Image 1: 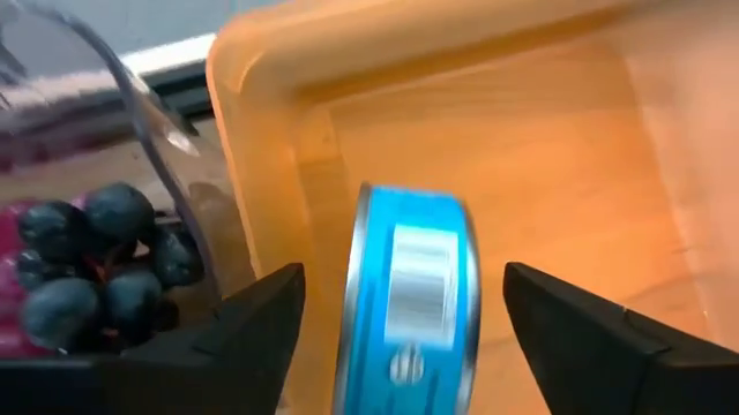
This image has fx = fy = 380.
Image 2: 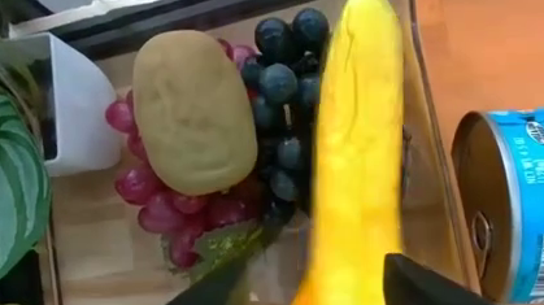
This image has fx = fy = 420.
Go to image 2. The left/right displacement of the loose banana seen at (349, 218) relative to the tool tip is 17 millimeters right.
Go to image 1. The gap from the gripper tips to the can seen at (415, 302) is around 22 millimeters.
